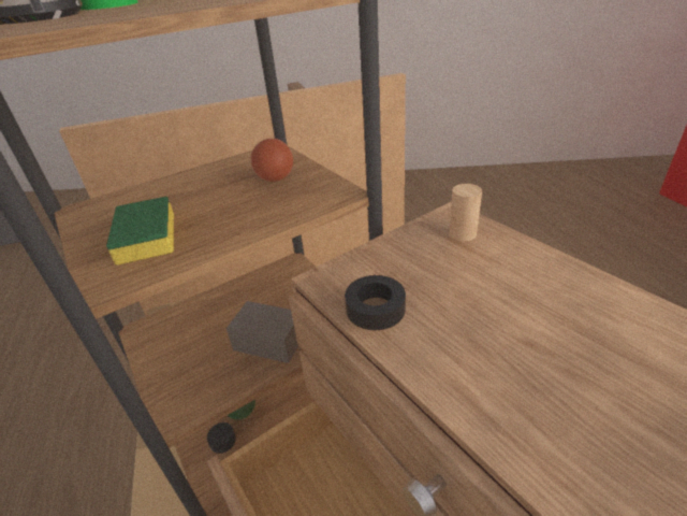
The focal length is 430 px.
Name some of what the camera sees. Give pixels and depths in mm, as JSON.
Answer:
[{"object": "ball", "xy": [272, 159], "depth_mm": 552}, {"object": "cylinder", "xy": [465, 212], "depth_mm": 467}, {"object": "block", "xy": [263, 331], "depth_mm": 605}, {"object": "sponge", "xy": [142, 230], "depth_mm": 457}]

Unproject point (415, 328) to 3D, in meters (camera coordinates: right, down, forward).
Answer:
(0.065, 0.063, 0.385)

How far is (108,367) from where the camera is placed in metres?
0.425

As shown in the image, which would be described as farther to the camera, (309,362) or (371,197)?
(371,197)

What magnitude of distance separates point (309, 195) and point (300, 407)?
0.449m

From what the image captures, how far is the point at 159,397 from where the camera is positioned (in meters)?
0.584

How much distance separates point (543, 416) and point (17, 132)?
0.620 metres

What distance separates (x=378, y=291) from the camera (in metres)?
0.417

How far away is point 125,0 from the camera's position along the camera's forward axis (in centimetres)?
43.2

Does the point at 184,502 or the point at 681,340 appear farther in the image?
the point at 184,502

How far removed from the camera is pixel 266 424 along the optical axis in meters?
0.789

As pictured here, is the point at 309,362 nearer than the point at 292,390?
Yes

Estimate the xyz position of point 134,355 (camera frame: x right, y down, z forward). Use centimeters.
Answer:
(-31.6, 14.7, 65.0)

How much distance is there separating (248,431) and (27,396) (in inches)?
60.74

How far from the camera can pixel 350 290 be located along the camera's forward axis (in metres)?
0.404

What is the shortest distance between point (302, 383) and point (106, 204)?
1.603 feet

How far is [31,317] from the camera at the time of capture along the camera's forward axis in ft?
7.189

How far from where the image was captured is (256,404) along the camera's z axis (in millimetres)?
825
